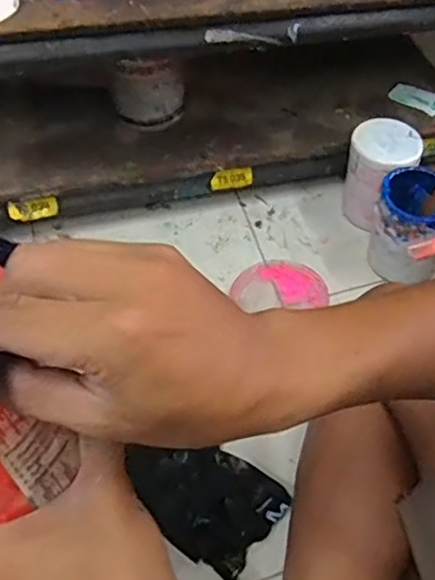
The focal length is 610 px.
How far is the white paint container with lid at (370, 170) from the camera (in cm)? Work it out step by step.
Endpoints: (412, 126), (346, 219)
Real size ~ 16.8 cm
Size in the image = sqrt((412 - 346)**2 + (219 - 126)**2) = 114 px
Depth = focal length * real size / size in the image = 610 * 16.8 / 114 = 89.9 cm
